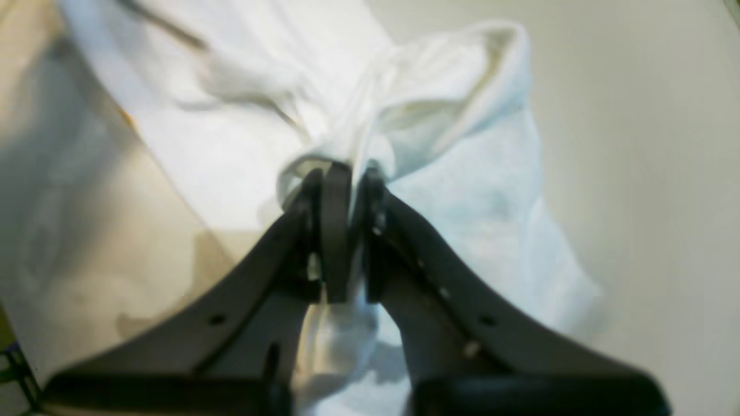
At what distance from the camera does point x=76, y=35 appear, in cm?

22.8 cm.

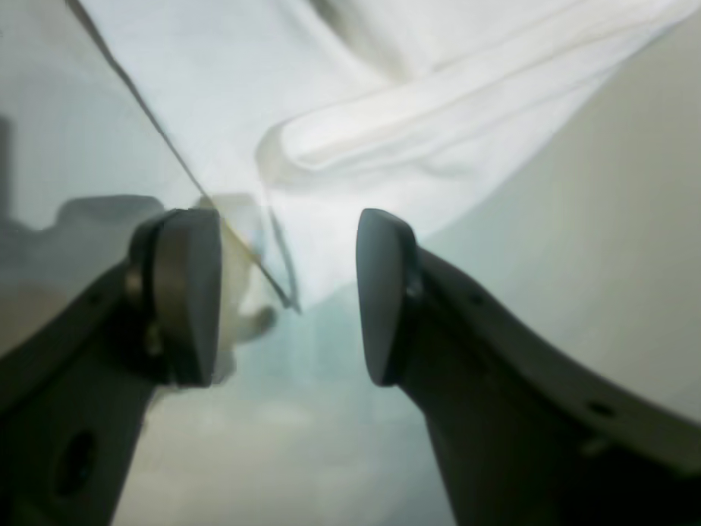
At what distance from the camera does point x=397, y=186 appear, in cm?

18.5 cm.

